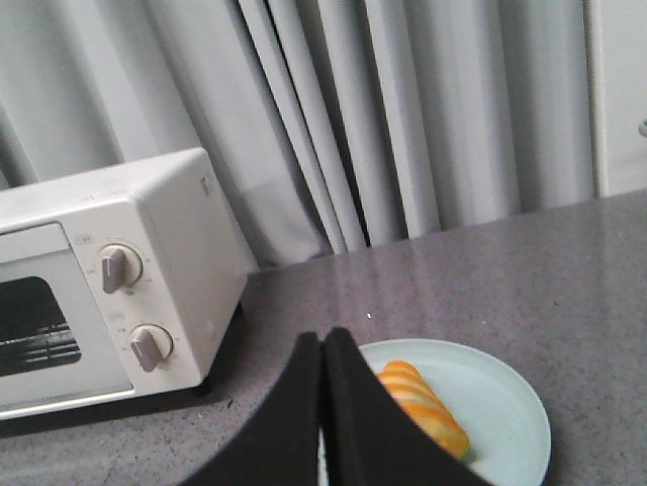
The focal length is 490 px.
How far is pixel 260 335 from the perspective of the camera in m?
0.551

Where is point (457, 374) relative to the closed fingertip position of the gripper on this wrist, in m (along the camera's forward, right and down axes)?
(0.282, 0.104, 0.082)

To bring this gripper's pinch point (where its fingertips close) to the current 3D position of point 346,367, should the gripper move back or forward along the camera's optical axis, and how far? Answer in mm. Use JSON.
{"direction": "back", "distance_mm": 24}

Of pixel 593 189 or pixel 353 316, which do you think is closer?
pixel 353 316

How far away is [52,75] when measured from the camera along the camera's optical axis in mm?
668

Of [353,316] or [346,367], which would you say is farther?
[353,316]

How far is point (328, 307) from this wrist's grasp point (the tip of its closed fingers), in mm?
462

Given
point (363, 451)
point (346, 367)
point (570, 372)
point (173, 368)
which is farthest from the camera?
point (173, 368)

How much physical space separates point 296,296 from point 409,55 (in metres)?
0.345

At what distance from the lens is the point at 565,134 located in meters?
0.674

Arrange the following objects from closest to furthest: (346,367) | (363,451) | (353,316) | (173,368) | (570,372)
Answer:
(363,451)
(346,367)
(570,372)
(173,368)
(353,316)

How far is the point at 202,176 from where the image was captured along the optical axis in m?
0.542

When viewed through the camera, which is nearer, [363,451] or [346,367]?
[363,451]

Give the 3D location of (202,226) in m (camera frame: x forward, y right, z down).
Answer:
(0.507, -0.127, -0.006)

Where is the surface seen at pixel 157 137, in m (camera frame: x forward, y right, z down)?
(0.658, -0.225, -0.126)

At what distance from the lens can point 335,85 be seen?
2.172 feet

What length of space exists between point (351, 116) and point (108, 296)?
39.2cm

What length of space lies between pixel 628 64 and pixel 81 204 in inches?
25.96

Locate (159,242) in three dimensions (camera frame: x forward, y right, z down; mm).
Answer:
(407, -138, 8)

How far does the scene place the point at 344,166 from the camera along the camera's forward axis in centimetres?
70.3

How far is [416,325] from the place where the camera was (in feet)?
1.625

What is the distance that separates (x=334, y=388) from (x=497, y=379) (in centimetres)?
32.2

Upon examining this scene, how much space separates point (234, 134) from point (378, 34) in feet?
0.754

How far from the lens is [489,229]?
672mm

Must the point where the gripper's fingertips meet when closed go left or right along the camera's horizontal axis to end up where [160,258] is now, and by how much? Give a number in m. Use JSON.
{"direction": "left", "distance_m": 0.135}

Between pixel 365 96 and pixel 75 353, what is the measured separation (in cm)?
45.0

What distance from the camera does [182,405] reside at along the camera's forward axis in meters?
0.462
